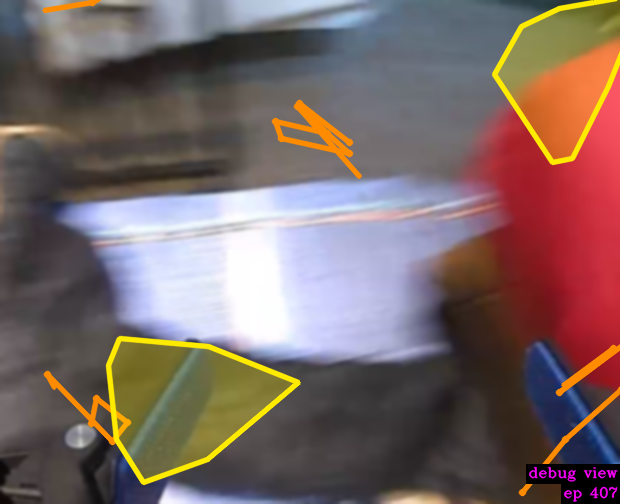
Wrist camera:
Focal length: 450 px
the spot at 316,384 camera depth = 0.346 m.
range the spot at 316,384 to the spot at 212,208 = 0.211 m.
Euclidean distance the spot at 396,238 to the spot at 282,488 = 0.253 m.
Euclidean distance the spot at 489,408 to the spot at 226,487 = 0.213 m.
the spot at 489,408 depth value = 0.327 m.
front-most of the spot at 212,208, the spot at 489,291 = The spot at 489,291.
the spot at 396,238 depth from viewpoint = 0.432 m.
